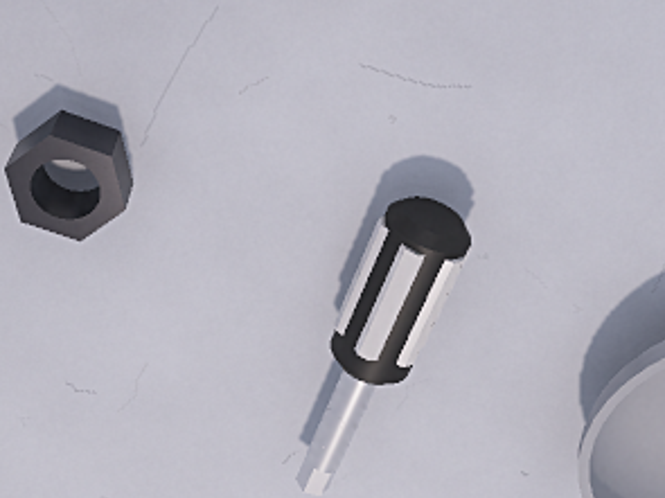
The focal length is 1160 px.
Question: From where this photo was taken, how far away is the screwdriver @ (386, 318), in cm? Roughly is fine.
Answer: Approx. 29 centimeters

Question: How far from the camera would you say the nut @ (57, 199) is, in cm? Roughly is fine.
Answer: Approx. 29 centimeters

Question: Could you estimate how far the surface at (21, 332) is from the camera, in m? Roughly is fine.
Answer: Approx. 0.32 meters

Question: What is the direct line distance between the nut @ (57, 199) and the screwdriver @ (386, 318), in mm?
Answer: Approx. 86 millimeters

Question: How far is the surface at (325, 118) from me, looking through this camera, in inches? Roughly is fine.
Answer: Approx. 11 inches

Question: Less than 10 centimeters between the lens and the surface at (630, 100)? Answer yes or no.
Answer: No

